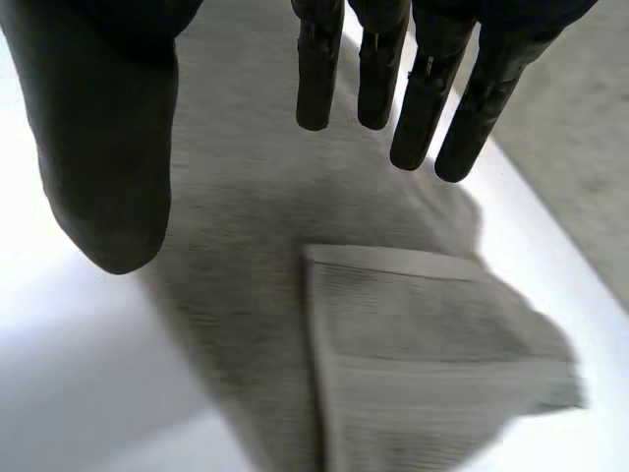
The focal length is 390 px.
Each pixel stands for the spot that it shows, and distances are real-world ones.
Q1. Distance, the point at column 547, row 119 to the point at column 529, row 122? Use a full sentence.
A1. The distance from the point at column 547, row 119 to the point at column 529, row 122 is 1.0 inches.

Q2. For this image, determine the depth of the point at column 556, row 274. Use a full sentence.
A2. The z-distance from the camera to the point at column 556, row 274 is 18.7 inches.

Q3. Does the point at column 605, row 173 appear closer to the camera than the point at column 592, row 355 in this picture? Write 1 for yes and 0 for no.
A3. 0

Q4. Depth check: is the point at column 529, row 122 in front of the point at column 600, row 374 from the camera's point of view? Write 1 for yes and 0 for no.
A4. 0

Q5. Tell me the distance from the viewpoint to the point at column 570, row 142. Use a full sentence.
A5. The z-distance from the camera to the point at column 570, row 142 is 22.7 inches.

